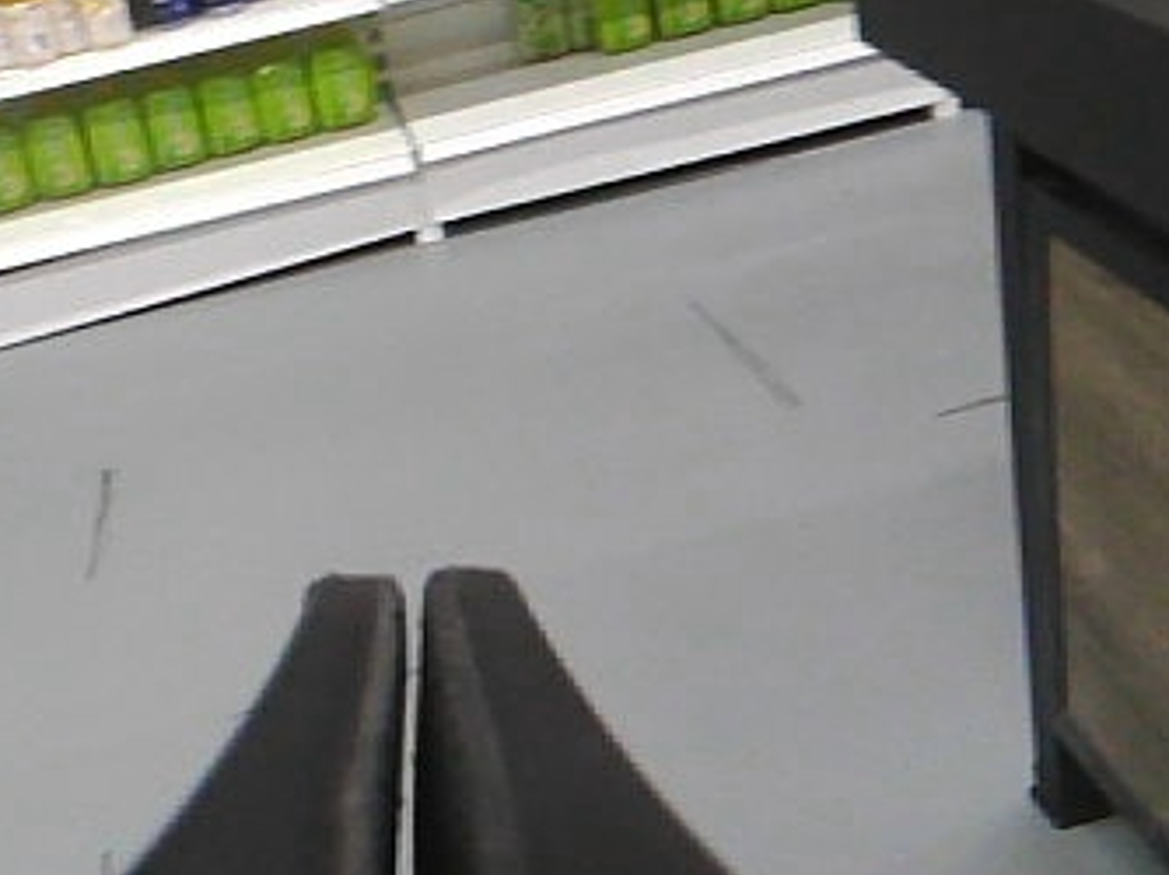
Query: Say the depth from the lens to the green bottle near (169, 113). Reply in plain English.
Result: The distance between the lens and the green bottle near (169, 113) is 291.0 cm.
